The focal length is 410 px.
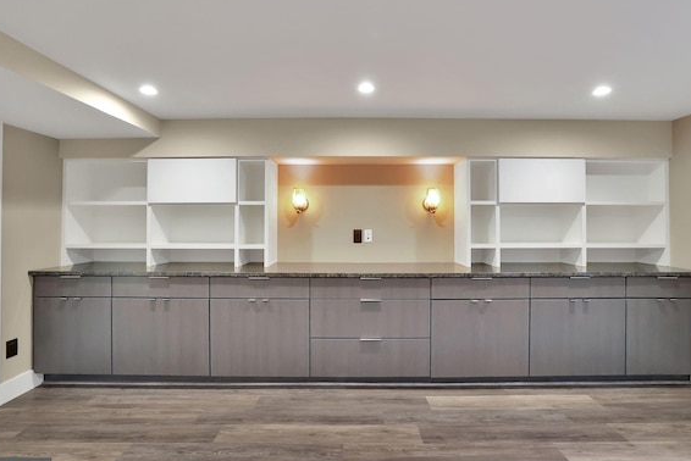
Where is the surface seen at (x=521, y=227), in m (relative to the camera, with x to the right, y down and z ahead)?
(1.74, -0.03, 3.94)

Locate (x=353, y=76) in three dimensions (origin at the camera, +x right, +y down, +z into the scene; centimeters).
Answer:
(5, -98, 254)

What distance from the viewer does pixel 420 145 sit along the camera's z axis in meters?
3.53

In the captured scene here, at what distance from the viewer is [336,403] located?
3041 millimetres

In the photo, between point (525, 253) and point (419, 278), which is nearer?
point (419, 278)

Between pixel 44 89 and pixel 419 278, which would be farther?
pixel 419 278

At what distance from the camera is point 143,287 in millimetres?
3398

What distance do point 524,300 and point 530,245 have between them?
57 cm

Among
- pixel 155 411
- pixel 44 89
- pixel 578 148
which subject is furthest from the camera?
pixel 578 148

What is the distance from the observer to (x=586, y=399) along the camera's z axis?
120 inches

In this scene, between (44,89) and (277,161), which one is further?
(277,161)

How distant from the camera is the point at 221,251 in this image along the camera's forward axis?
4.02 meters

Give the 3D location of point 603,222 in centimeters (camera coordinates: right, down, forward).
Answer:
(254, -8, 389)

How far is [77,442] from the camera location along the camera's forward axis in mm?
2545

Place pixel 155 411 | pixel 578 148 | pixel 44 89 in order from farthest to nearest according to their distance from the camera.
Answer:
pixel 578 148
pixel 155 411
pixel 44 89

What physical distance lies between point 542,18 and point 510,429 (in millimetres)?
2407

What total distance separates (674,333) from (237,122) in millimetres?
4089

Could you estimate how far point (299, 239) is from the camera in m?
4.05

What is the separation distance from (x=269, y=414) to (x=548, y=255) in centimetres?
295

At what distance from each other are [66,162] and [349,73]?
2.87 metres

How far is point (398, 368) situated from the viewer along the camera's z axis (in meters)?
3.31

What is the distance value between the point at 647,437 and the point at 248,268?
3.10 m

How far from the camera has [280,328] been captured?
3.35m
